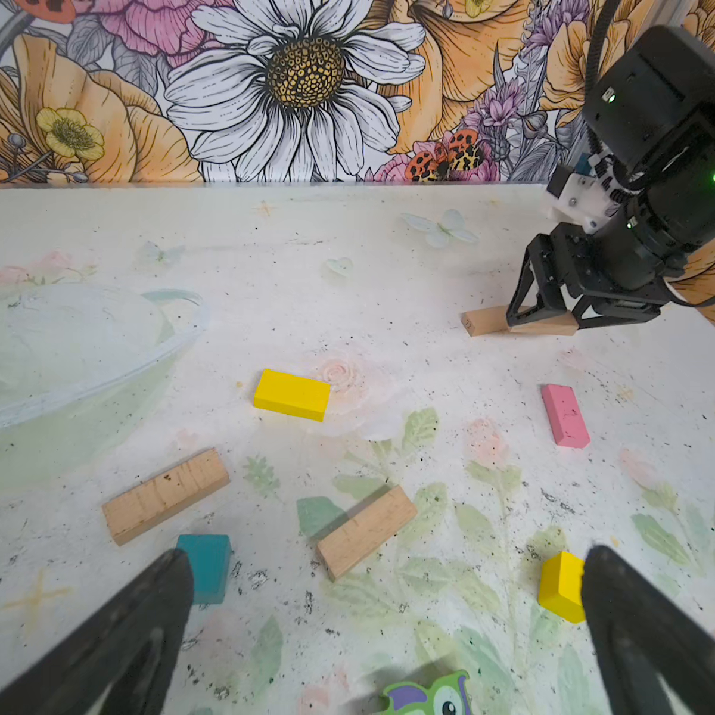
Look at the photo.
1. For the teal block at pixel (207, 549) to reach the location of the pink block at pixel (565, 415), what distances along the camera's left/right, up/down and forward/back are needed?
11.3 inches right, 2.0 inches up and 6.0 inches forward
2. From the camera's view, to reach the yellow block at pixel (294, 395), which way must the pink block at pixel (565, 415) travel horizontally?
left
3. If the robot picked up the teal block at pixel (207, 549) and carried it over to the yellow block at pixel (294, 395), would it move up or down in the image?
up
